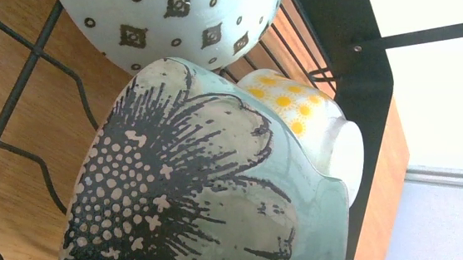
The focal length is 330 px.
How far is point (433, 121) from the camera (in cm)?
54.9
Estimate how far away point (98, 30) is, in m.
0.119
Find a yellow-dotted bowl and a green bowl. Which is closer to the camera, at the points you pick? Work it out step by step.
Yellow-dotted bowl: at (293, 107), depth ≈ 16.8 cm
Green bowl: at (194, 207), depth ≈ 7.5 cm
Compare the depths: 7.5 < 16.8
Answer: green bowl
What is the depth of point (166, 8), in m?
0.110
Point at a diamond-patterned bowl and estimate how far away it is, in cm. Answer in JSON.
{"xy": [176, 16], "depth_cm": 11.2}
